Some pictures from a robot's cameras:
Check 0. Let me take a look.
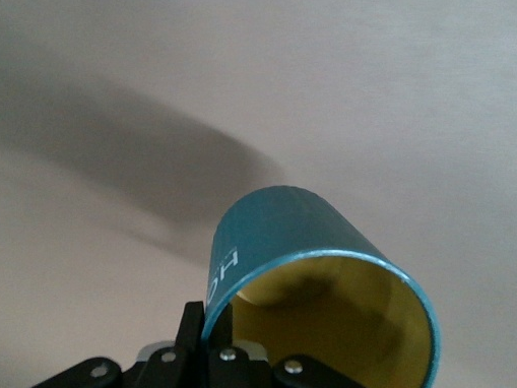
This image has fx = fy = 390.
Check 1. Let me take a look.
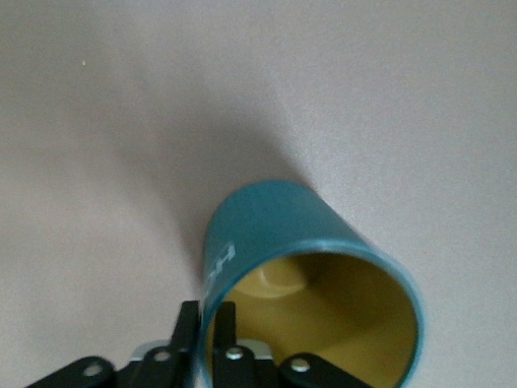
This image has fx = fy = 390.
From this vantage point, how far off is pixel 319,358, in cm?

11.6 centimeters

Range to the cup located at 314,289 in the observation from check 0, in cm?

22.9 centimeters

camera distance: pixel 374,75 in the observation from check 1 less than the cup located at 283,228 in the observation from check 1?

Nope

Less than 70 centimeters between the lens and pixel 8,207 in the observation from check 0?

Yep

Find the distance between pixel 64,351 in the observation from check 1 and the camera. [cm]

23.2 centimeters

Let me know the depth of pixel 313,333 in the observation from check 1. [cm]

20.3 centimeters

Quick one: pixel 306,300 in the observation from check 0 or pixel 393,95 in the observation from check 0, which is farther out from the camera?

Pixel 393,95 in the observation from check 0

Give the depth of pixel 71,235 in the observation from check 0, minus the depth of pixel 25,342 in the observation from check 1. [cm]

8.4 centimeters

